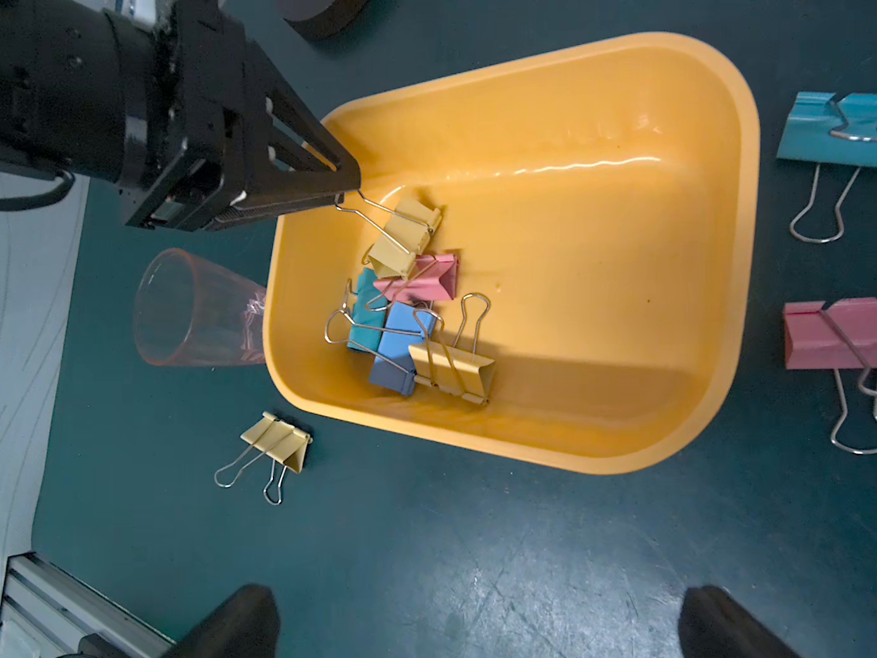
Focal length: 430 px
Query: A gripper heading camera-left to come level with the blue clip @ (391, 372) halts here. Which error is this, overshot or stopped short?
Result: stopped short
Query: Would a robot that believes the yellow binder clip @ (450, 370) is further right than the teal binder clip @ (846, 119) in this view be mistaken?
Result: yes
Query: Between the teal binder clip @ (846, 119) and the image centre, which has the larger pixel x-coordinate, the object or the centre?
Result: the object
